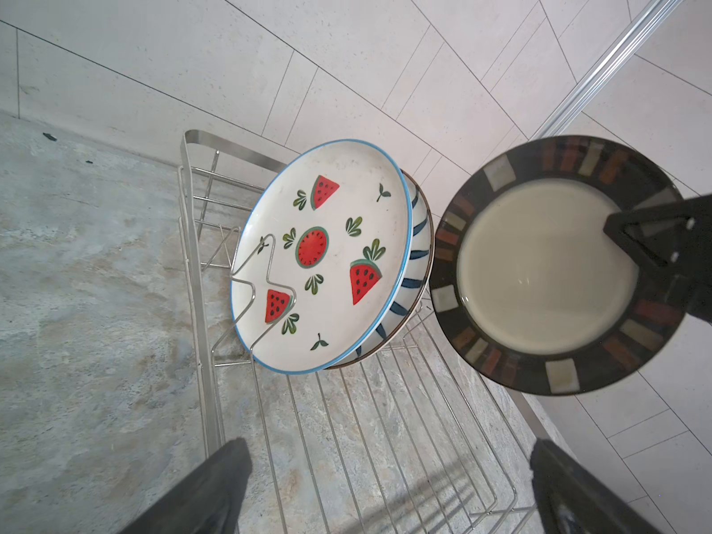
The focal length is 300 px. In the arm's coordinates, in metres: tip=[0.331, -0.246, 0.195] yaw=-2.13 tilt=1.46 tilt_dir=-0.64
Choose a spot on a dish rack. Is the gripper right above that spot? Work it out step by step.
Dish rack: pixel (386, 446)
Spot straight below the gripper: below the image
Error right in the image ≈ 0.129 m
Error up in the image ≈ 0.126 m
Image right, in the arm's axes = (cos(yaw), sin(yaw)) = (cos(-2.13), sin(-2.13)) = (-0.531, -0.848)
Image up, in the arm's axes = (-sin(yaw), cos(yaw)) = (0.848, -0.531)
Move = error right × image right + error up × image up = 0.129 × (-0.531, -0.848) + 0.126 × (0.848, -0.531) = (0.038, -0.176) m
New position = tip + move = (0.331, -0.246) + (0.038, -0.176) = (0.369, -0.422) m
Distance to move = √(0.038² + (-0.176)²) = 0.180 m
Lined up (within 0.02 m)? 0.180 ≥ 0.02, so no
